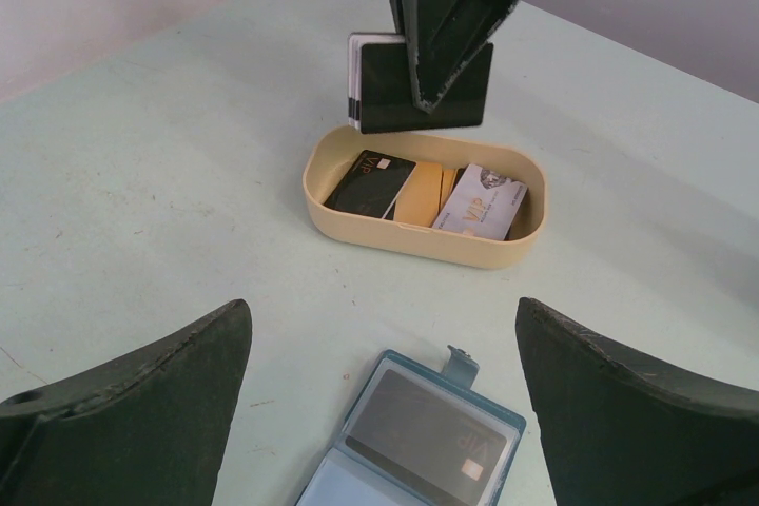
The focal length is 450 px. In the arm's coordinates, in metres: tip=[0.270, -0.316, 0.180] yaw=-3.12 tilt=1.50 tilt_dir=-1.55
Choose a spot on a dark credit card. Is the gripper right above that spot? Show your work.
Dark credit card: pixel (427, 443)
Spot straight below the gripper: (377, 432)
Error right in the picture ≈ 0.031 m
Error up in the picture ≈ -0.006 m
Picture right, in the arm's axes = (cos(yaw), sin(yaw)) = (cos(-3.12), sin(-3.12)) = (-1.000, -0.022)
Picture up, in the arm's axes = (-sin(yaw), cos(yaw)) = (0.022, -1.000)
Move = error right × picture right + error up × picture up = 0.031 × (-1.000, -0.022) + (-0.006) × (0.022, -1.000) = (-0.031, 0.005) m
Goal = tip + move = (0.270, -0.316) + (-0.031, 0.005) = (0.239, -0.311) m
Length of the move = √((-0.031)² + 0.005²) = 0.031 m
Lined up (within 0.02 m)? 0.031 ≥ 0.02, so no
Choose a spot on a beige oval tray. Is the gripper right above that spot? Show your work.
Beige oval tray: pixel (412, 239)
Spot straight below the gripper: (377, 432)
Error right in the picture ≈ 0.025 m
Error up in the picture ≈ 0.133 m
Picture right, in the arm's axes = (cos(yaw), sin(yaw)) = (cos(-3.12), sin(-3.12)) = (-1.000, -0.022)
Picture up, in the arm's axes = (-sin(yaw), cos(yaw)) = (0.022, -1.000)
Move = error right × picture right + error up × picture up = 0.025 × (-1.000, -0.022) + 0.133 × (0.022, -1.000) = (-0.022, -0.134) m
Goal = tip + move = (0.270, -0.316) + (-0.022, -0.134) = (0.248, -0.450) m
Length of the move = √((-0.022)² + (-0.134)²) = 0.136 m
Lined up (within 0.02 m)? 0.136 ≥ 0.02, so no
